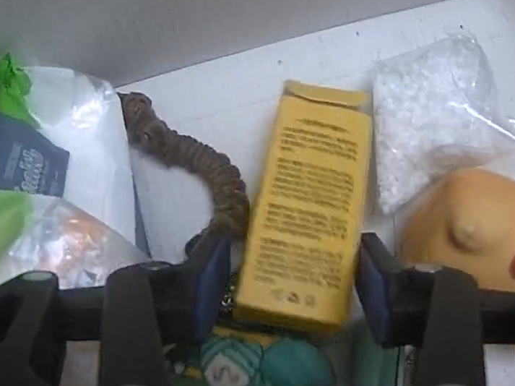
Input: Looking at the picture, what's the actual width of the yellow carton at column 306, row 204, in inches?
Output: Approx. 1.2 inches
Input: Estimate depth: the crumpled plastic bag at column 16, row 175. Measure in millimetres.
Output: Approx. 135 millimetres
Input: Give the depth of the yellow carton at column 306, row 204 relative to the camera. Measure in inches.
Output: Approx. 5.9 inches
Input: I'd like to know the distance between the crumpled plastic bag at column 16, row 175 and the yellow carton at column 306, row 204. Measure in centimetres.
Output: Approx. 8.2 centimetres
